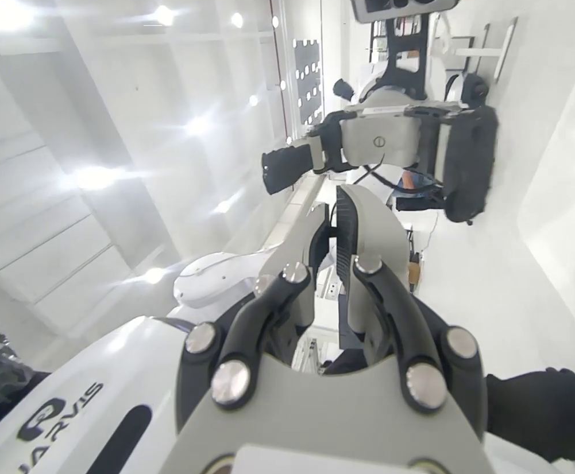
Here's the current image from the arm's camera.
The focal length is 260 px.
(1) Need the farther of the point at (512, 204) and the point at (80, 294) from the camera.
Solution: the point at (80, 294)
(2) Is the point at (564, 69) more distant from the camera than 0.6 m?
Solution: yes
(3) Could you estimate how far the point at (154, 218) is from the camera?
Solution: 4.52 m
(4) I need the depth offset of the point at (124, 131) relative to the point at (273, 337), please.
Solution: 3.83 m
(5) Say whether the point at (111, 309) is located less than 6.5 m from the camera that shot this.
Solution: yes
(6) Tell me the distance between the point at (564, 69) and the point at (273, 337).
Solution: 2.13 m
